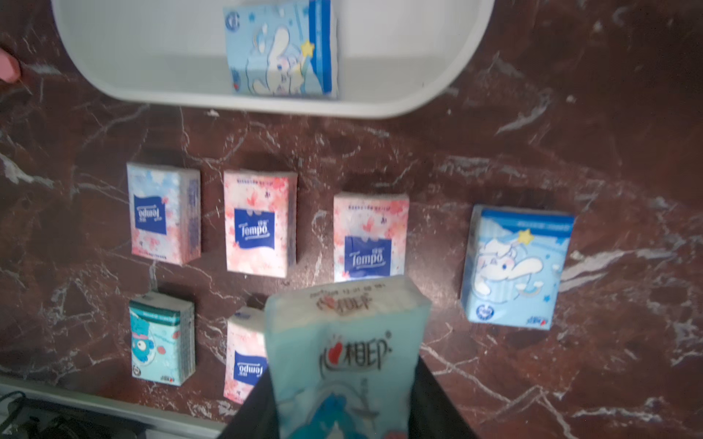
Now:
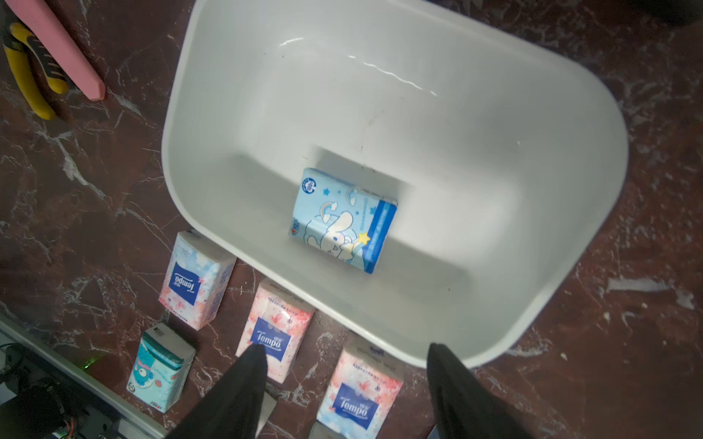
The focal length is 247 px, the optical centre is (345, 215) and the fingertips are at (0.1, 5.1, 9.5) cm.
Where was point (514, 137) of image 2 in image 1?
out of view
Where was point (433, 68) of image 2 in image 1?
out of view
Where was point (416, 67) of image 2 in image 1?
out of view
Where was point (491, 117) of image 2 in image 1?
out of view
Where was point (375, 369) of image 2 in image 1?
[373, 200]
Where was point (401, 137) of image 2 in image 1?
out of view
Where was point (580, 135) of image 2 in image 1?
out of view
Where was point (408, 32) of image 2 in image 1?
out of view
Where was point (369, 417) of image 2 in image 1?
[387, 259]
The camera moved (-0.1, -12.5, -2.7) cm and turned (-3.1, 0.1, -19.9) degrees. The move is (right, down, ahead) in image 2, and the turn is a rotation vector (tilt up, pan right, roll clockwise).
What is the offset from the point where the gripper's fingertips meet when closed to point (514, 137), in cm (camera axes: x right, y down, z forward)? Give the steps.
Match in image 1: out of view, so can't triangulate
Estimated depth ≈ 16.8 cm
Right of the camera ≈ 11.5 cm
Down from the camera ≈ -5.0 cm
Offset = (right, down, depth) − fingertips = (11.5, -5.0, 16.8) − (0.1, 5.1, 9.5) = (11.4, -10.1, 7.3) cm
Is that point where the fingertips would close? no
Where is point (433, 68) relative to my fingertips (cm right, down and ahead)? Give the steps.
Match in image 1: out of view, so can't triangulate
Estimated depth ≈ 15.6 cm
Right of the camera ≈ 5.6 cm
Down from the camera ≈ -8.7 cm
Offset = (right, down, depth) − fingertips = (5.6, -8.7, 15.6) − (0.1, 5.1, 9.5) = (5.5, -13.8, 6.1) cm
Is that point where the fingertips would close? no
